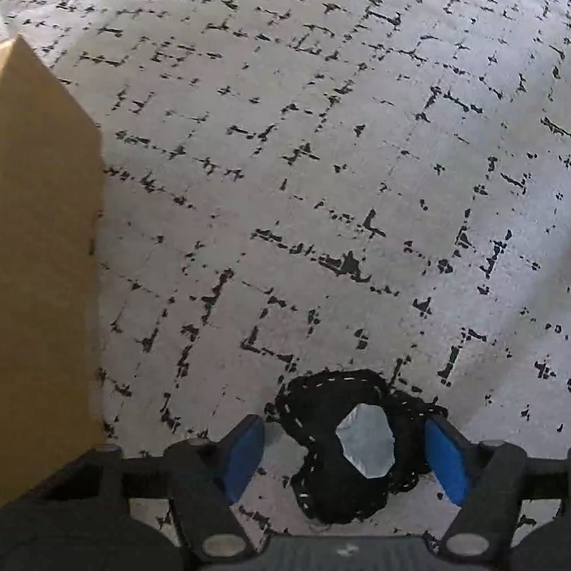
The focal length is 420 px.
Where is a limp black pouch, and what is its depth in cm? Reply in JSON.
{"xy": [350, 448], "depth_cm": 13.4}
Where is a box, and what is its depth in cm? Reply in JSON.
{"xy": [24, 286], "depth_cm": 10.2}
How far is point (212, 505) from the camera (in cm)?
7.0
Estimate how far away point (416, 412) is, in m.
0.148
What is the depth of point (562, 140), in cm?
18.6
